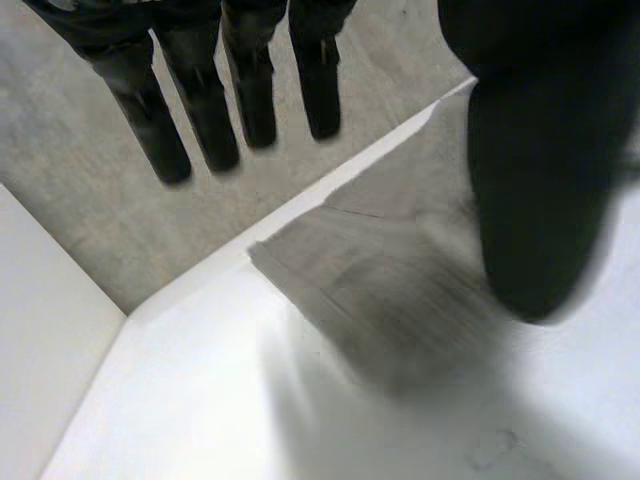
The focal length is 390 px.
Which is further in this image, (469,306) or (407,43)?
(407,43)

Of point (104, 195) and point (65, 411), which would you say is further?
point (104, 195)

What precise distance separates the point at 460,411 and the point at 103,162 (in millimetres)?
617

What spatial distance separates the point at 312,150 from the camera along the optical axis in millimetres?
665

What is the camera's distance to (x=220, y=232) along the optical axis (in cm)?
66.1

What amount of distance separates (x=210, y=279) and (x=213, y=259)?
0.101 meters

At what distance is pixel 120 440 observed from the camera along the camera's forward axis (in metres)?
0.289

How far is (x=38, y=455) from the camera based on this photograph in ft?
1.103

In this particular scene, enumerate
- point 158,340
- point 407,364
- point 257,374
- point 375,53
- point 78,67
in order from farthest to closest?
point 375,53
point 78,67
point 158,340
point 257,374
point 407,364

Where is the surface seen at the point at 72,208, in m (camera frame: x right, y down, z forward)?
(-0.382, -0.054, 0.599)

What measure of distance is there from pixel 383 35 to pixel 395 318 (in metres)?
0.578

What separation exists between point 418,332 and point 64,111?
607 millimetres

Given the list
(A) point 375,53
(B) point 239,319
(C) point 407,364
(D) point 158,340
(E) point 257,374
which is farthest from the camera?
(A) point 375,53

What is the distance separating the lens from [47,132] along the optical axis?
56.7 cm

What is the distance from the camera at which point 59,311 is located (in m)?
0.493

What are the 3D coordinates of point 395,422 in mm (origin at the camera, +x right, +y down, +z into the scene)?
(31, 75, 163)

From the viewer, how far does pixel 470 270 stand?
22.0 cm

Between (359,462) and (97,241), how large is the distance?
1.965 feet

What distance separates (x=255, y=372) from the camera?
25.8cm

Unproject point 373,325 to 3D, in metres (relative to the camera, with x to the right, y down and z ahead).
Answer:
(0.030, 0.048, 0.228)

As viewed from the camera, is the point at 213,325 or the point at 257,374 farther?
the point at 213,325

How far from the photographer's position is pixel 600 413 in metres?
0.122

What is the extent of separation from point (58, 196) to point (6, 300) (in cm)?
22.1
